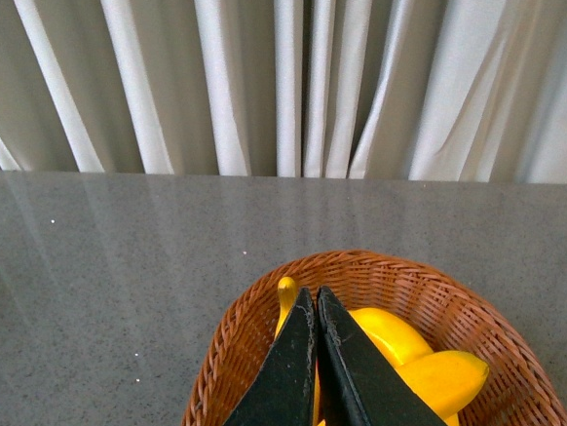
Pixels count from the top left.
[INFO] nearest pick (pixel (193, 135), the banana basket at (234, 348)): The banana basket at (234, 348)
[INFO] camera depth of pixel (500, 25): 46.3 cm
[INFO] pixel (531, 117) depth (from camera): 57.6 cm
[INFO] measured distance pixel (531, 117) to pixel (371, 302): 41.8 cm
[INFO] farther object (pixel (270, 85) | pixel (371, 302)): Pixel (270, 85)
[INFO] pixel (419, 32) depth estimate: 51.1 cm
